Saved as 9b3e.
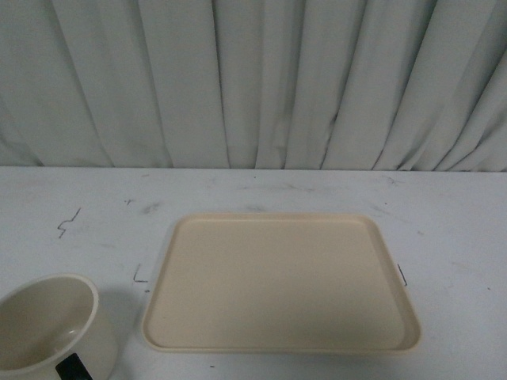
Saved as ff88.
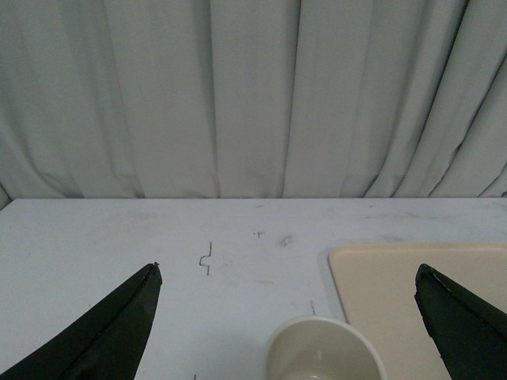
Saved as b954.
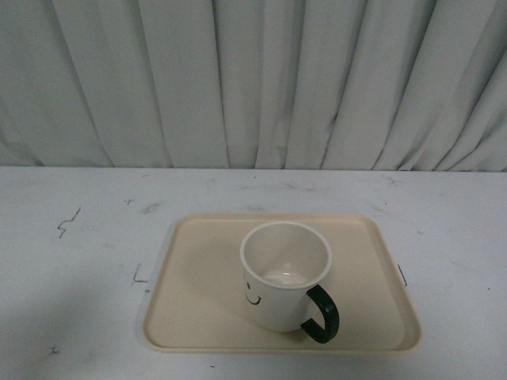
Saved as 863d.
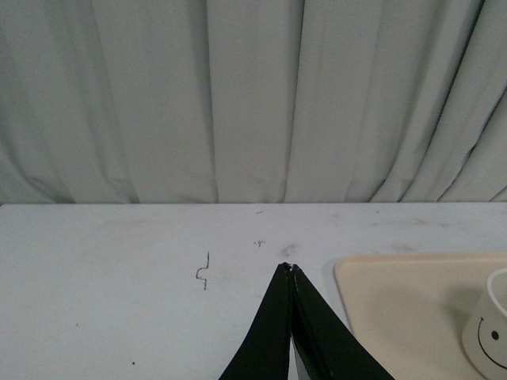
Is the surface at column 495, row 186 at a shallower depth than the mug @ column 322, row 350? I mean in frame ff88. Nope.
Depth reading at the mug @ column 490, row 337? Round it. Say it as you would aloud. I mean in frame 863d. Twelve inches.
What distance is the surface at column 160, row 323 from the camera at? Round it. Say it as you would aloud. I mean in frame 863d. Fourteen inches.
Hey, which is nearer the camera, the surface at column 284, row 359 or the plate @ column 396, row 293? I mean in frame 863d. The surface at column 284, row 359.
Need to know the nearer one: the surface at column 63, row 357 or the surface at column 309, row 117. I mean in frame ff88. The surface at column 63, row 357.
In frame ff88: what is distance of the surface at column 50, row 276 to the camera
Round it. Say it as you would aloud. Seventeen inches.
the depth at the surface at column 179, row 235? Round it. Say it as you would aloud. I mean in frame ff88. Twenty inches.
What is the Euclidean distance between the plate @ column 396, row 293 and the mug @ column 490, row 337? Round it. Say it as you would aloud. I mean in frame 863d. Five inches.
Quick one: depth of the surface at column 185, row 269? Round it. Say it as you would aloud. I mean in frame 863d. Seventeen inches.
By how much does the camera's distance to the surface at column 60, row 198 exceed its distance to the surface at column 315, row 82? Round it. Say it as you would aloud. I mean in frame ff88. Six inches.
